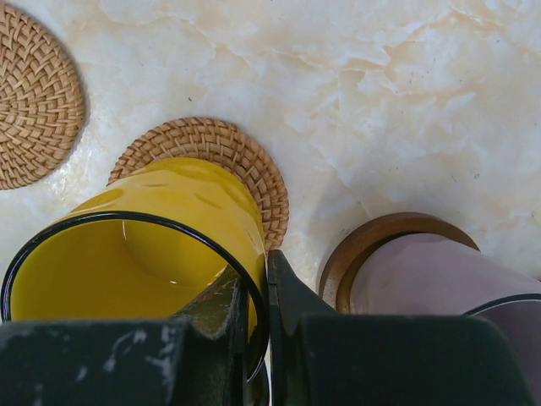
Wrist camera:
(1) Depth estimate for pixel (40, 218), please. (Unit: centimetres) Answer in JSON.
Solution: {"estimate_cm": 19.7}
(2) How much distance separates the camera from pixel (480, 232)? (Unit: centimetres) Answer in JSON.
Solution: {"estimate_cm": 21.6}
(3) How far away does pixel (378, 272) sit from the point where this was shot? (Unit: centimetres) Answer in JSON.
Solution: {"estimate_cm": 18.4}
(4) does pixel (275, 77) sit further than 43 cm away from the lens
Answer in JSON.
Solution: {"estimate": false}
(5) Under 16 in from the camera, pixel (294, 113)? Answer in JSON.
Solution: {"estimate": true}
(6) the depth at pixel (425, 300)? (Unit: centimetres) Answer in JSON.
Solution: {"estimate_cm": 14.3}
